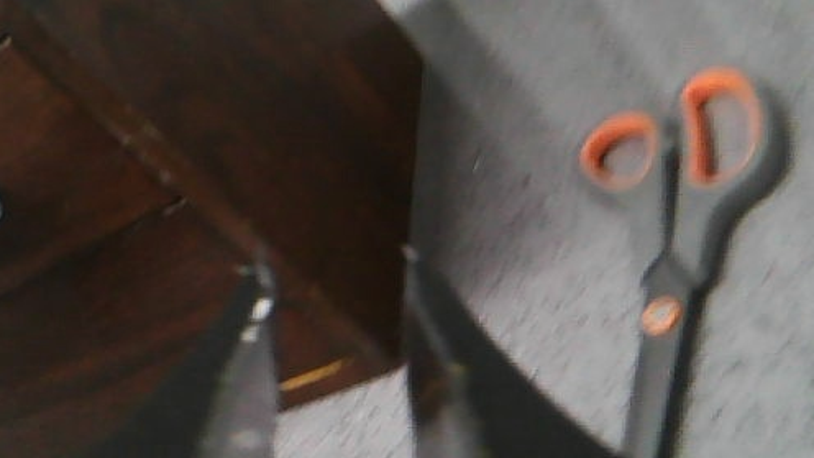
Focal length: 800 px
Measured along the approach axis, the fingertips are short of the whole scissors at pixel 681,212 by 144 mm.
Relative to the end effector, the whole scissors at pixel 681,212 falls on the right.
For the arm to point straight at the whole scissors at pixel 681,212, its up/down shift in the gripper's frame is 57 mm down.
